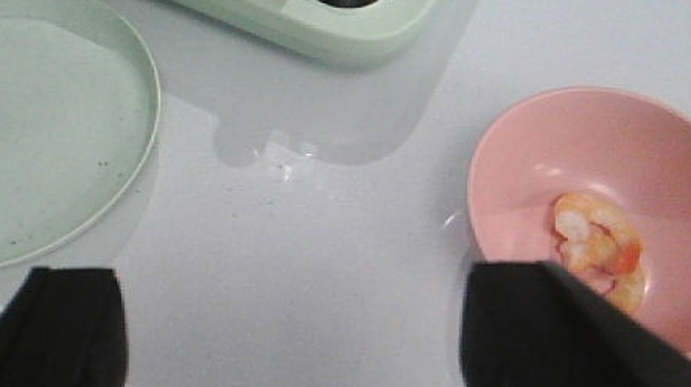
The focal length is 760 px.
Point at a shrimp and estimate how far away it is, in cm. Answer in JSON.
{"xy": [601, 240], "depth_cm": 38.1}
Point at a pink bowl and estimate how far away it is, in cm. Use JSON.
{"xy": [621, 146], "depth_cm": 38.9}
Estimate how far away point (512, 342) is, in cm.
9.3
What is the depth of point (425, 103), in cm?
44.7
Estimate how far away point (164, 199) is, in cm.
41.0
